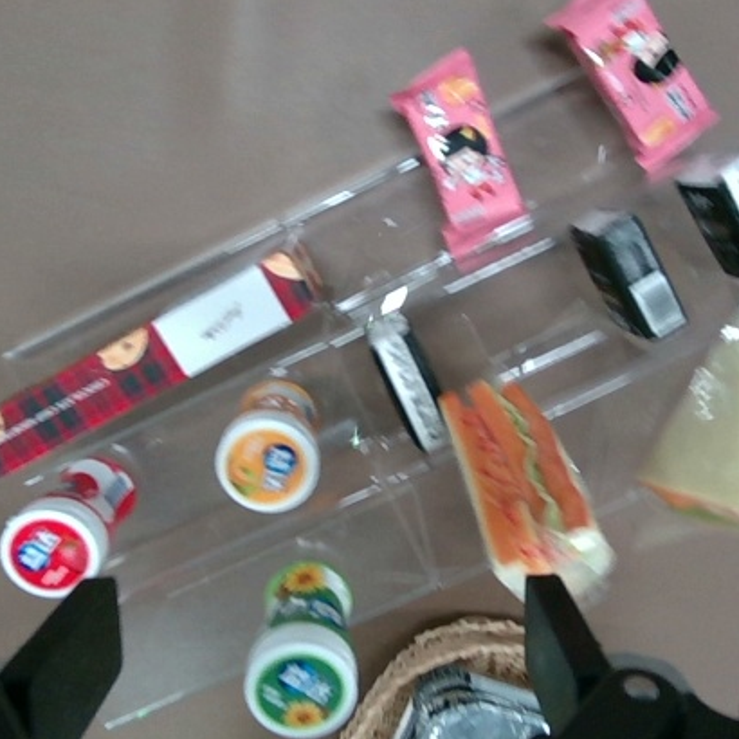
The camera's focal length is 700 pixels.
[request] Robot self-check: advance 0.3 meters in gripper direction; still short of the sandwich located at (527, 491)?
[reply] No.
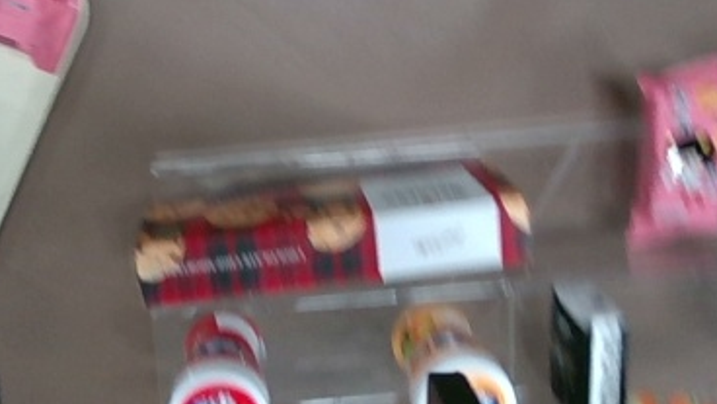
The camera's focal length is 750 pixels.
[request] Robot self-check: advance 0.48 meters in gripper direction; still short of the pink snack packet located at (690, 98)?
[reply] No.
